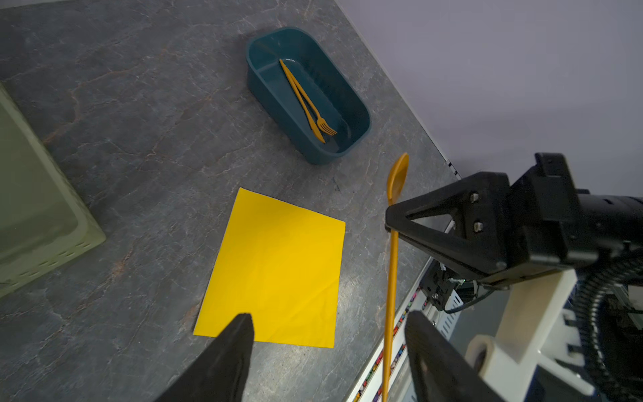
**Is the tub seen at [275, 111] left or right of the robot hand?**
left

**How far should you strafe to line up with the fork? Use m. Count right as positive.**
0.009

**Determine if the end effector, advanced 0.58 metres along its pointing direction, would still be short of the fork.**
No.

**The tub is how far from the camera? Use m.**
0.404

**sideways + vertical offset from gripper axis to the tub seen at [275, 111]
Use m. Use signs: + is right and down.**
-0.085, -0.035

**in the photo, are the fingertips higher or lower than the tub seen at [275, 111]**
Lower.

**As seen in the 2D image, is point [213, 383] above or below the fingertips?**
Below.

